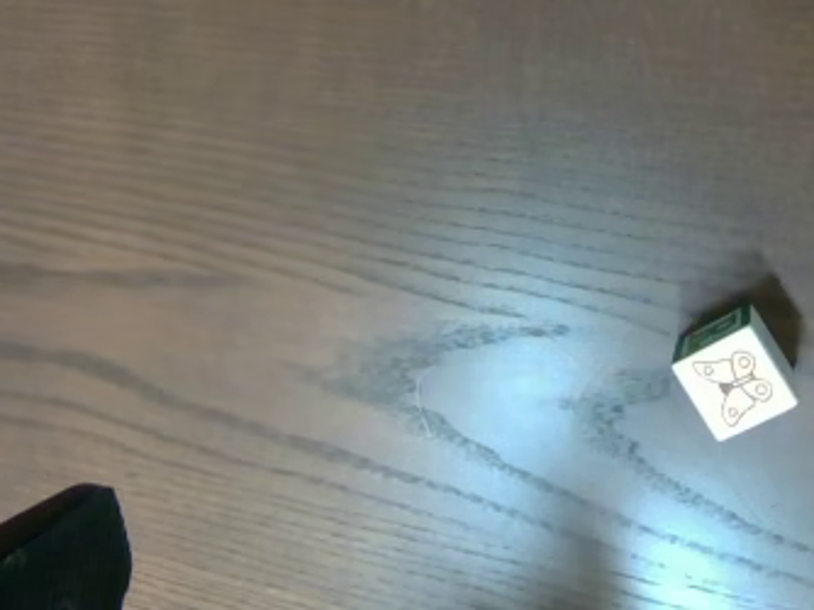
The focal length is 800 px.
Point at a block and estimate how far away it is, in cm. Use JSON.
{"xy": [732, 369], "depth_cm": 25.7}
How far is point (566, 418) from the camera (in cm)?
31.1
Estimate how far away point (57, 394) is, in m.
0.388
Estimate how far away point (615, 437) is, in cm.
30.6
